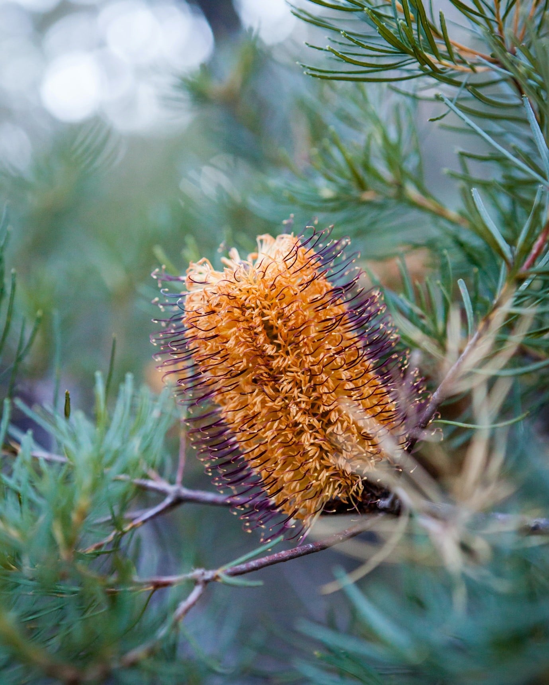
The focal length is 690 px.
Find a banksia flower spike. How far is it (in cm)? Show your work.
Pixel: (288, 379)
Endpoints: (257, 239), (320, 510)
Size in the image = √((320 − 257)² + (510 − 239)²) = 278 px
True size ≈ 9.0 cm
Depth = focal length × true size / size in the image = 690 × 9.0 / 278 = 22.3 cm
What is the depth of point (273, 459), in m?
0.219
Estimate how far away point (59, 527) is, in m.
0.179
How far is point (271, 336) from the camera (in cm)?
22.2
